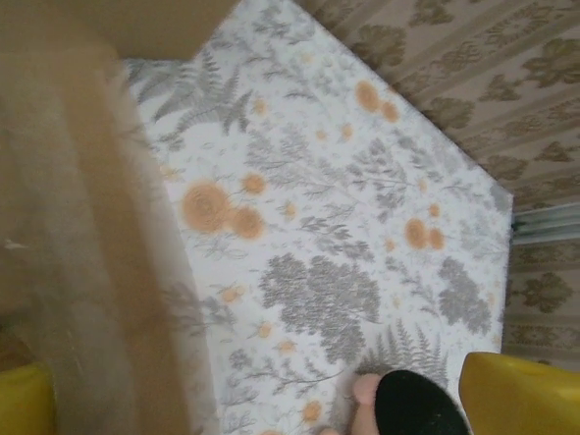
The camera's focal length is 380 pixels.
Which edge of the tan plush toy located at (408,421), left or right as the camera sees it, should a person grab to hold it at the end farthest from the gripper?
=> right
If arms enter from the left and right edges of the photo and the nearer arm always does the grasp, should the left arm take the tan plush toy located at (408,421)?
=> no
